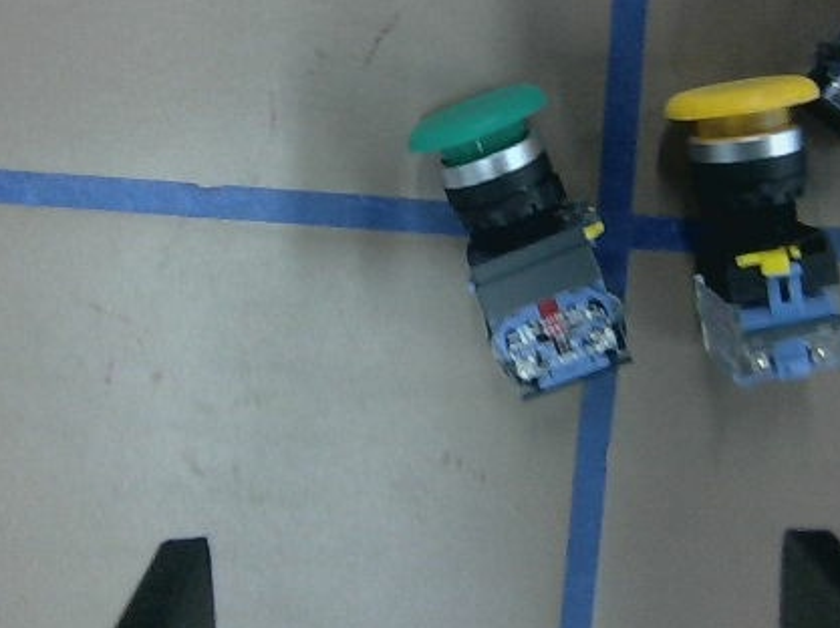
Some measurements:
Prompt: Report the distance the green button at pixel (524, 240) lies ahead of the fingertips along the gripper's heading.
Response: 0.090 meters

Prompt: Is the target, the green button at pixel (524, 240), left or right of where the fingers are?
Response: Right

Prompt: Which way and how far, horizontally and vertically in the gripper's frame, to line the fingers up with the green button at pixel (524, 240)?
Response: Right 0.015 meters / up 0.042 meters

